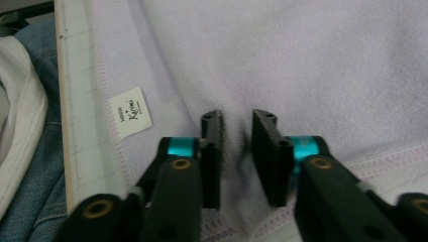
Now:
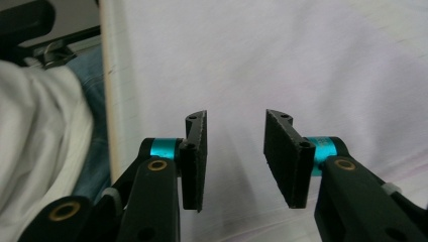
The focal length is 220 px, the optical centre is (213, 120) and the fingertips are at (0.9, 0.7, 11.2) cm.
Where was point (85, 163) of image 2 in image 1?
[36, 151]
